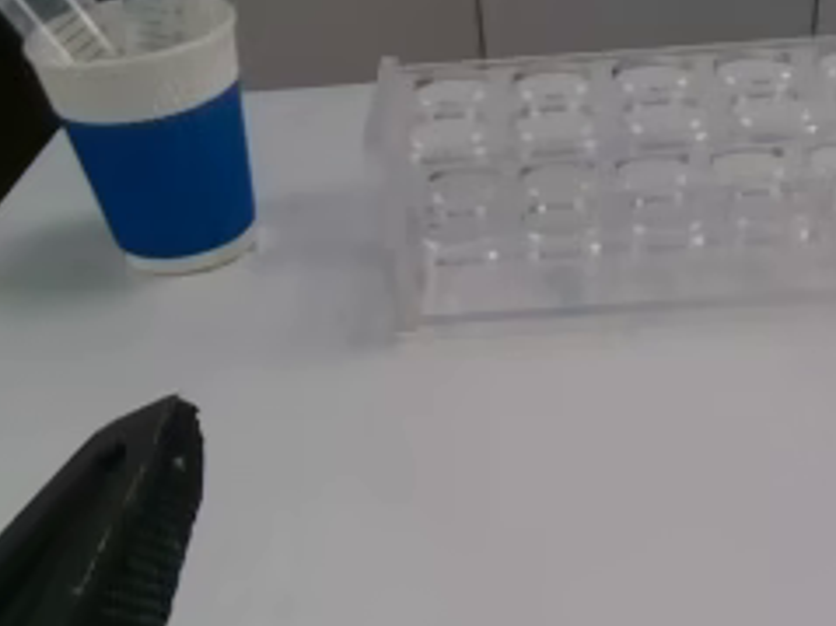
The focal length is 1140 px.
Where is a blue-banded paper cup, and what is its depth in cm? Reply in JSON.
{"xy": [145, 103], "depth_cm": 40.7}
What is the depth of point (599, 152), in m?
0.382
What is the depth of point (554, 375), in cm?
38.9
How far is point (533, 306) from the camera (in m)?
0.416
